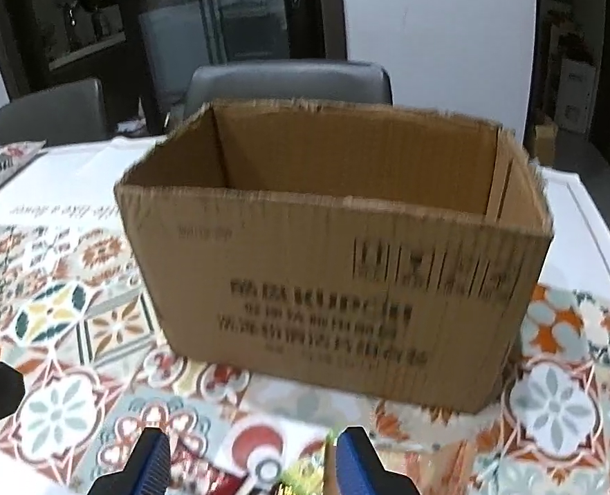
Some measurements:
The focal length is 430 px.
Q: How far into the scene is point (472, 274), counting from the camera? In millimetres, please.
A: I'd say 192 mm.
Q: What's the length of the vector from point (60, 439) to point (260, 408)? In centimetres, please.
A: Estimated: 15.3 cm.
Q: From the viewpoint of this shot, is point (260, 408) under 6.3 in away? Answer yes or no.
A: No.
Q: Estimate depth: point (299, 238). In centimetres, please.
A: Close to 20.7 cm.
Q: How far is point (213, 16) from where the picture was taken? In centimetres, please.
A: About 138.4 cm.
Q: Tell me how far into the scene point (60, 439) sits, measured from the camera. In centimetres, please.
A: About 25.0 cm from the camera.
